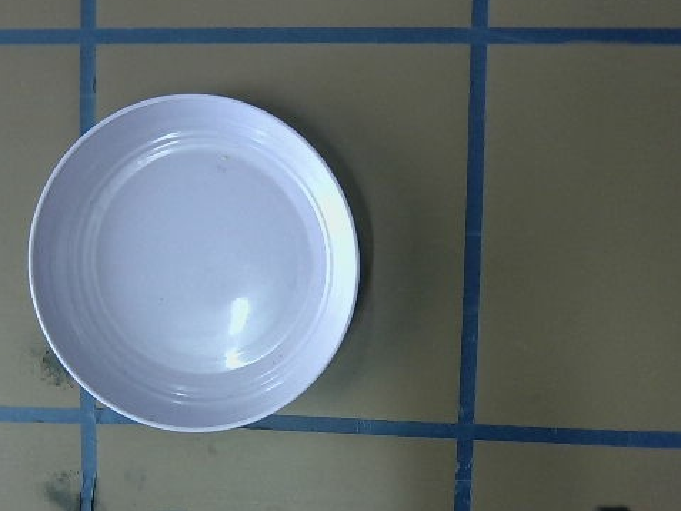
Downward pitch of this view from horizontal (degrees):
85
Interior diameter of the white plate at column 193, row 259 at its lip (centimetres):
19.1
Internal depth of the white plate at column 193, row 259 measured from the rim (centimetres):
2.2
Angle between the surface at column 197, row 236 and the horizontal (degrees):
1
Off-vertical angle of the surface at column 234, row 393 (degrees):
53
